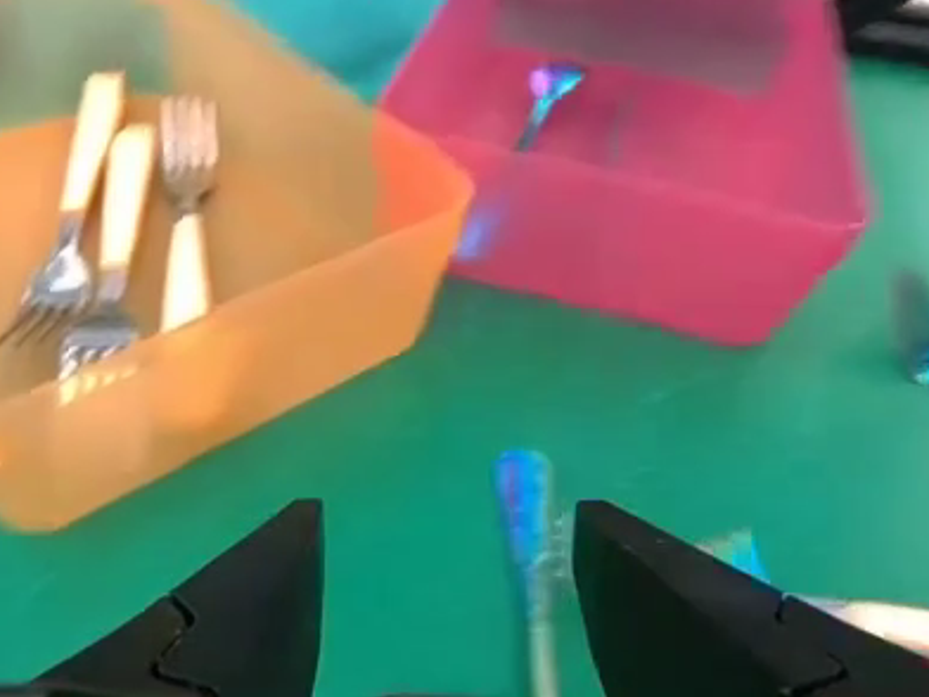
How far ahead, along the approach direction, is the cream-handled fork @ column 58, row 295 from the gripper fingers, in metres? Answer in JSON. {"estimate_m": 0.198}
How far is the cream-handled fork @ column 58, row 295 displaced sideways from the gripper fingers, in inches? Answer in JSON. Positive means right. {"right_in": -5.4}
